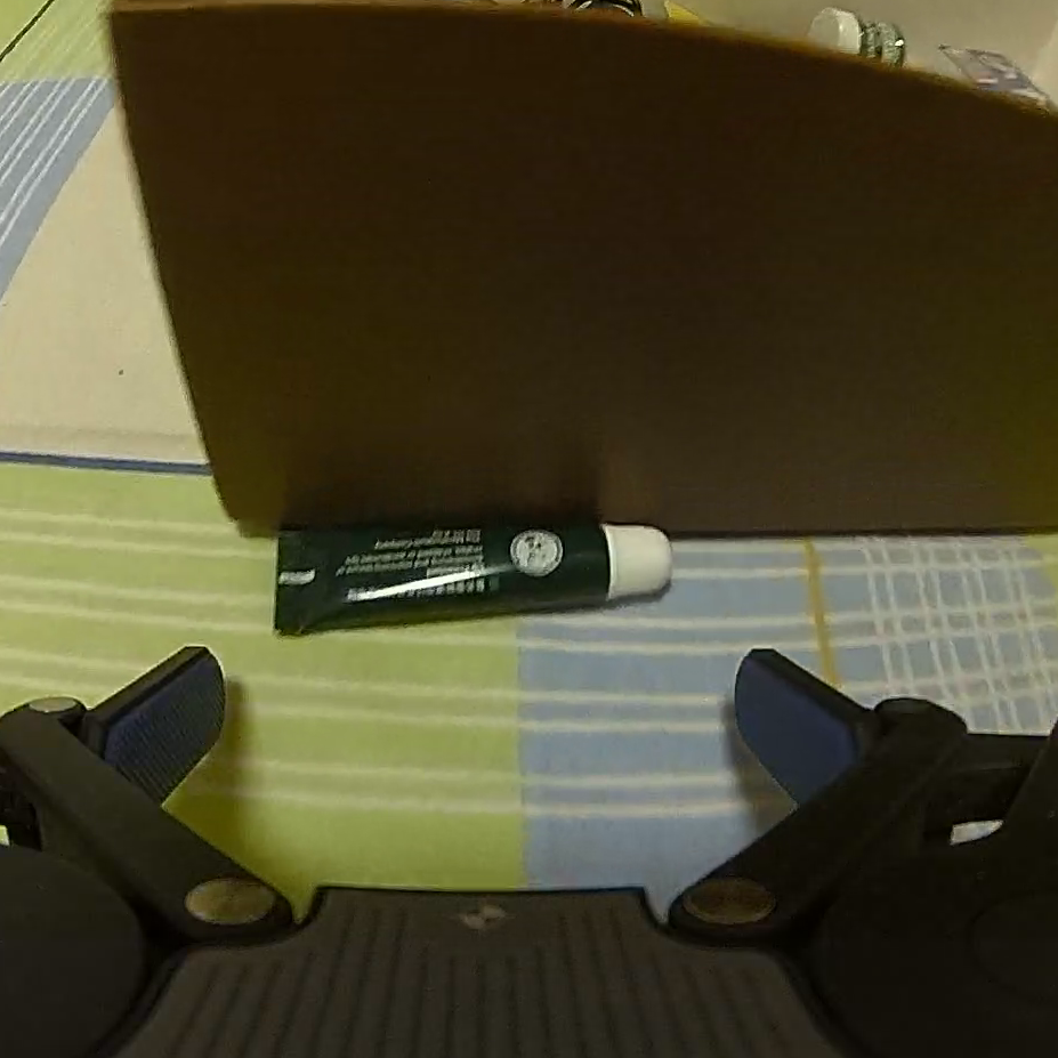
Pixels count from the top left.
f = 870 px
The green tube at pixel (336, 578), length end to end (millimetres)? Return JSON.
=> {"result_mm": 82}
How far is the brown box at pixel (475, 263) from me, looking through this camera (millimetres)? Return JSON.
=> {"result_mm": 126}
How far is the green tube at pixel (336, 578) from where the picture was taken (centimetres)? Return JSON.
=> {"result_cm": 17.0}
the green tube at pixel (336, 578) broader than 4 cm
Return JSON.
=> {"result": false}
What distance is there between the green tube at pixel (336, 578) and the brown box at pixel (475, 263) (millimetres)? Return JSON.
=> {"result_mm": 74}
